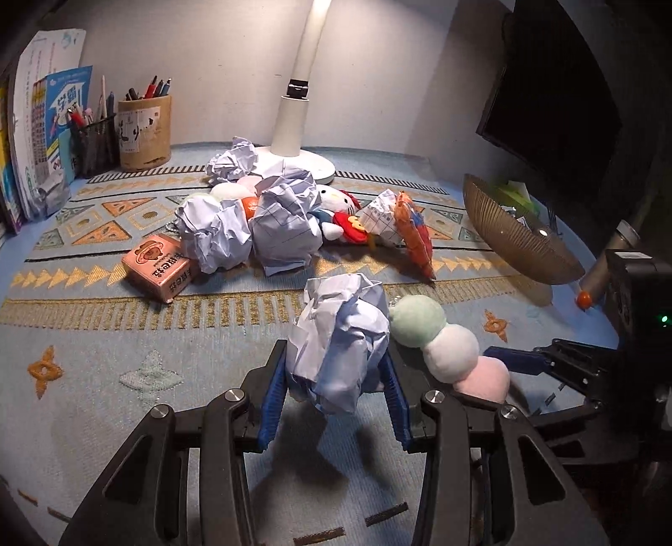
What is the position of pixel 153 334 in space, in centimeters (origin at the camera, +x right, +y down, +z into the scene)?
(-12.1, 3.6, 14.1)

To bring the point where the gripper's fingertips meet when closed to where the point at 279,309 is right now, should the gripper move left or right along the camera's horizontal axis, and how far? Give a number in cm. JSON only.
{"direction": "left", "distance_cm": 3.9}

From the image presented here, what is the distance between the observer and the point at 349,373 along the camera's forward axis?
0.307 ft

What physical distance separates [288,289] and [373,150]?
423 mm

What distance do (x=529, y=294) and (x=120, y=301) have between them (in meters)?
0.471

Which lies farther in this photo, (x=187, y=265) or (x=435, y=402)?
(x=187, y=265)

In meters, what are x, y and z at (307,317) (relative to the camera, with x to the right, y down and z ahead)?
(-0.011, 0.015, 0.107)

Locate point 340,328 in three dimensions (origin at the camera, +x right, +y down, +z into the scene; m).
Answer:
(0.003, 0.018, 0.099)

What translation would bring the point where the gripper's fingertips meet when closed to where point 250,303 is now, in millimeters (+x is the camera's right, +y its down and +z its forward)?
(-60, -18, 52)

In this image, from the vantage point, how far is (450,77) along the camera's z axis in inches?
15.25

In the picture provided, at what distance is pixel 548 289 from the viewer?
1.073 feet

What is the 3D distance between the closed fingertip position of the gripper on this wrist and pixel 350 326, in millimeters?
35

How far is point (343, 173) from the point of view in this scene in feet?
1.387

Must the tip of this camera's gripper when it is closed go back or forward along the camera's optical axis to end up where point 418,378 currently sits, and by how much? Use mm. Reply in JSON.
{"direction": "back", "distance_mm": 43}

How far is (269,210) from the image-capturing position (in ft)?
0.595

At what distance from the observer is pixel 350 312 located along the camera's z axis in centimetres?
10.6

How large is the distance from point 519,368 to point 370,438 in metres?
0.133

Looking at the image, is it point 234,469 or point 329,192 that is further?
point 329,192

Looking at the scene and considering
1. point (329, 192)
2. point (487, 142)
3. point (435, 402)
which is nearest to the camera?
point (435, 402)

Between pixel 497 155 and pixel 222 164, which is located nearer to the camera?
pixel 222 164

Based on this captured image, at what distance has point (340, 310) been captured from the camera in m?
0.103

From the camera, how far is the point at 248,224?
0.190 meters

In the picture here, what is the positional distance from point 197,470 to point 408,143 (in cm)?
61.6

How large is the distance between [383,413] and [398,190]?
0.381 metres

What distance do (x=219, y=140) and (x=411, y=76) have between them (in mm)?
400

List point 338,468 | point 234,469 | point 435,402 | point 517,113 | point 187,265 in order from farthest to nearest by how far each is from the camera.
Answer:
point 517,113
point 187,265
point 338,468
point 435,402
point 234,469

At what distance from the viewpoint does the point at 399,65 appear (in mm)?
361
